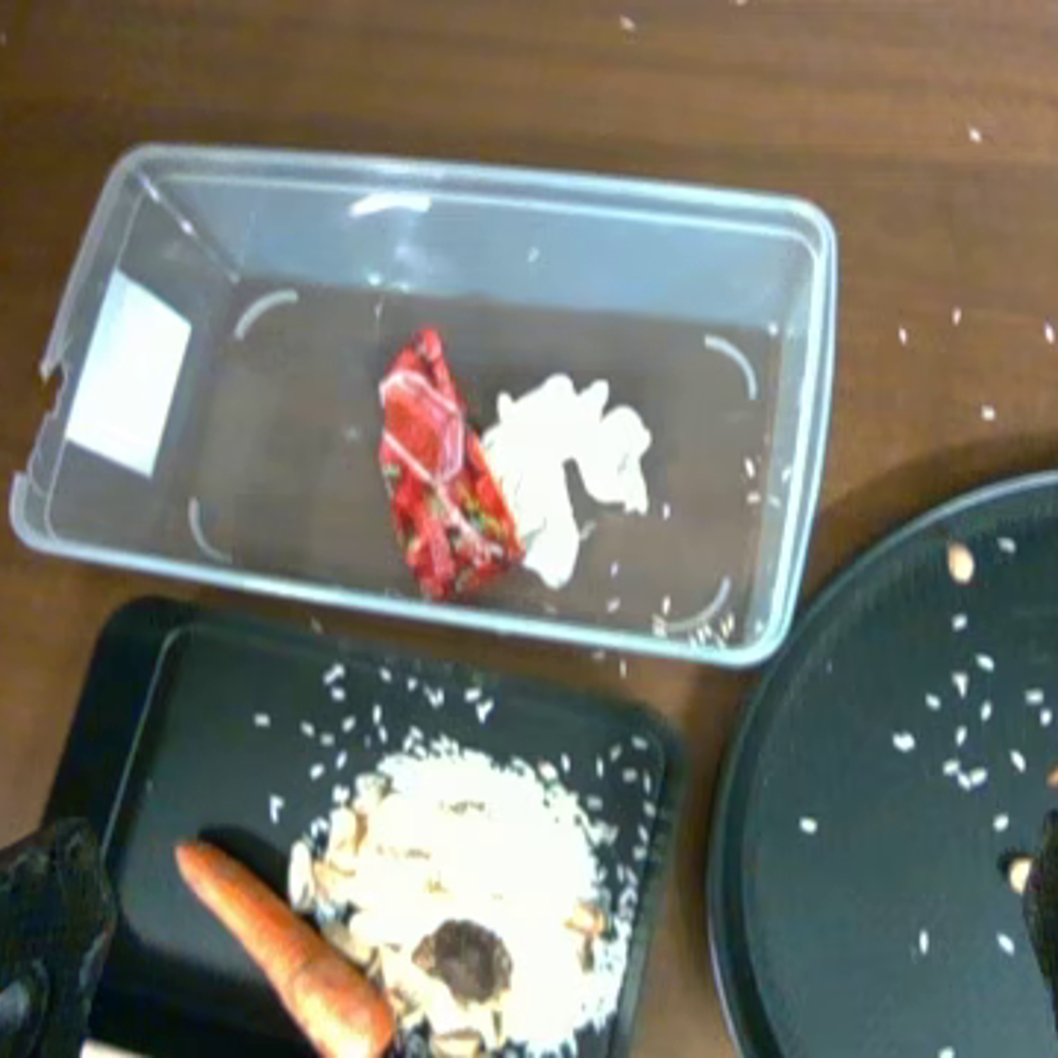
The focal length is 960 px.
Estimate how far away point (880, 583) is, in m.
0.426
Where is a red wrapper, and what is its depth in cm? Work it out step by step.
Position in the image: (459, 542)
Edges: (391, 371), (478, 586)
Apparent size = √((478 − 391)² + (586 − 371)²) = 232 px
Actual size ≈ 11.5 cm
Distance = focal length × actual size / apparent size = 960 × 11.5 / 232 = 47.6 cm
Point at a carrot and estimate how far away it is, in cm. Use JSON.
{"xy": [333, 1003], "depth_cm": 39.2}
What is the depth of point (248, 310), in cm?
50.2
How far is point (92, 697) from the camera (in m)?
0.431
